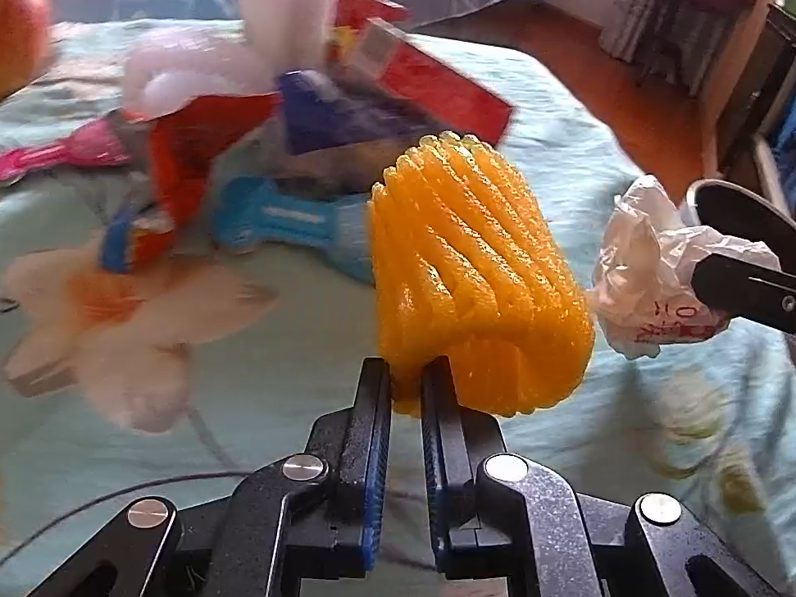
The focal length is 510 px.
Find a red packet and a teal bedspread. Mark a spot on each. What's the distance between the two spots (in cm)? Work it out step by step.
Red packet: at (384, 54), depth: about 22.2 cm
Teal bedspread: at (248, 347), depth: about 16.9 cm
Offset across the image: about 13.1 cm
Depth offset = 22.2 - 16.9 = 5.3 cm
Straight-line distance = sqrt(offset across the image^2 + depth offset^2) = sqrt(13.1^2 + 5.3^2) = 14.1 cm
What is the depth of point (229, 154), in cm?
20.4
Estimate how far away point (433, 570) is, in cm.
12.4
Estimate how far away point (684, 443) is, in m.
0.168
